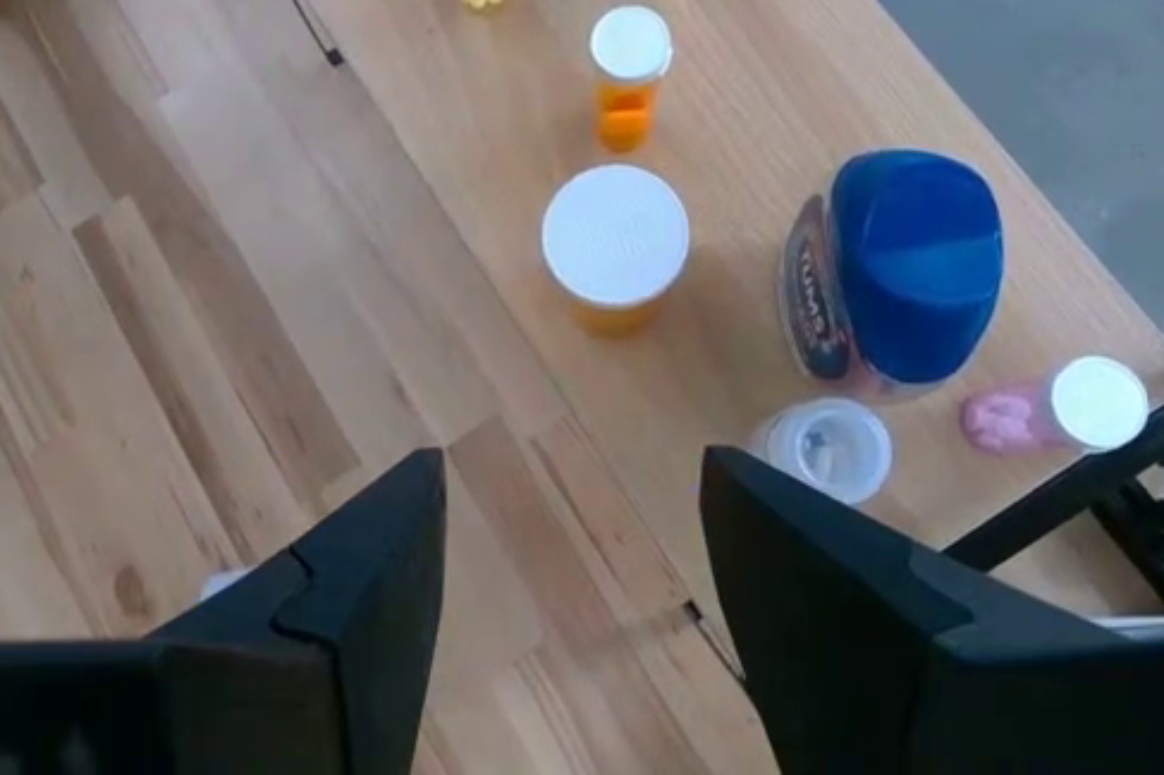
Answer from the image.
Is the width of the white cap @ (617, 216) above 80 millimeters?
no
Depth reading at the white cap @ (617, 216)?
239 millimeters
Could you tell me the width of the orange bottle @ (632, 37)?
22 millimeters
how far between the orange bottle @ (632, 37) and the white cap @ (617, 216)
63 millimeters
